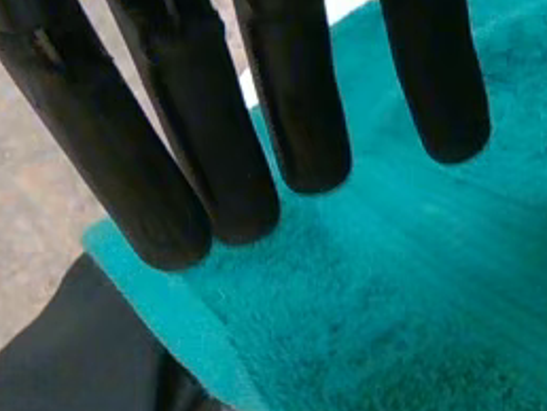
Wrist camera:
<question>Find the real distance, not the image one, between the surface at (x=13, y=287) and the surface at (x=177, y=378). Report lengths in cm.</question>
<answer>32.4 cm</answer>
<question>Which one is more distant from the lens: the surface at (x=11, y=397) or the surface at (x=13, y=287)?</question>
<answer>The surface at (x=13, y=287)</answer>
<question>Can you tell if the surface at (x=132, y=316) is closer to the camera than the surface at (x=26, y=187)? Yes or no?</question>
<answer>Yes</answer>
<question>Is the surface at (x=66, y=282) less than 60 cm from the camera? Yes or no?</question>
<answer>Yes</answer>
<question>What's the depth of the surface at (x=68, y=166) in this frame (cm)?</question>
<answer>58.6 cm</answer>
